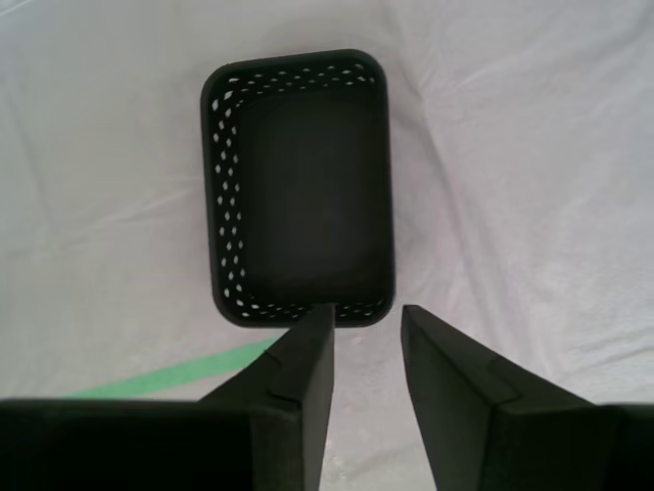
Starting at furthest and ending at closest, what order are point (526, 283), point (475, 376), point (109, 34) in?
point (109, 34) > point (526, 283) > point (475, 376)

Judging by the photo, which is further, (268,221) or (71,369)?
(71,369)

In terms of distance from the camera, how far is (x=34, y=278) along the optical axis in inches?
15.32

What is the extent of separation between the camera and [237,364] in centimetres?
36.3

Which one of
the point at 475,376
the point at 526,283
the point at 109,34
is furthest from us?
the point at 109,34

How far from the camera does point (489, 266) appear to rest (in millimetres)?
320

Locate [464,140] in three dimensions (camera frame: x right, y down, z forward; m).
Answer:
(0.104, -0.086, 0.316)

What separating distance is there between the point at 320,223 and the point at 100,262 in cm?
21.6

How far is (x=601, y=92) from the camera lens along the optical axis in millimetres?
298

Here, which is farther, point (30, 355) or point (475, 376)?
point (30, 355)

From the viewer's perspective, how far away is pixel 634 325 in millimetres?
307

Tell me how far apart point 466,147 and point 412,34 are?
10.1 centimetres

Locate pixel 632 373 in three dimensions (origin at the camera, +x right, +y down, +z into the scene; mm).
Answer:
(234, 98, 310)

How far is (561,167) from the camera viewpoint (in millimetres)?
306

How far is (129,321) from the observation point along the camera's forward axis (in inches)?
14.84

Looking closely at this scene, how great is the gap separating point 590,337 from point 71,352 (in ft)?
1.542

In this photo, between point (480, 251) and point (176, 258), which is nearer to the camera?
point (480, 251)

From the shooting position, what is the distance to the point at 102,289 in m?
0.379

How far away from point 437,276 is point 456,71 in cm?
16.4

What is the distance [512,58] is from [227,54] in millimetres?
234

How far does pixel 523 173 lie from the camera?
0.311 m

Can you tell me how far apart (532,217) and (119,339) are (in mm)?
386

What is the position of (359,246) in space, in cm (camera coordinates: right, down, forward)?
(2.1, -0.2, 33.6)
